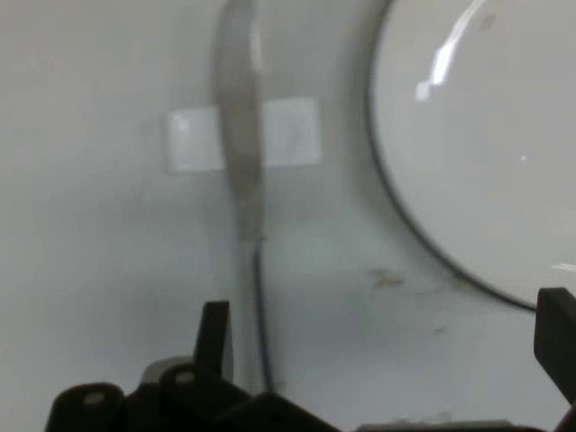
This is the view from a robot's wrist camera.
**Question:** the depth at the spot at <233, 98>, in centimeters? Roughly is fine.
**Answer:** roughly 34 centimeters

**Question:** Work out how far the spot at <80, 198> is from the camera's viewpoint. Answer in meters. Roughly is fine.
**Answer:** roughly 0.36 meters

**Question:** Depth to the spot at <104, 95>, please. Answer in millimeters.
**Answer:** roughly 356 millimeters

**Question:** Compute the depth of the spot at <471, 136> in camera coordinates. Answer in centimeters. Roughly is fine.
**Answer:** roughly 31 centimeters

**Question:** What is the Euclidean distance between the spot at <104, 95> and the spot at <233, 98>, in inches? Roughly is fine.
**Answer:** roughly 3 inches

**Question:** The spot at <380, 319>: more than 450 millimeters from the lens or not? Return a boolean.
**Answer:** false

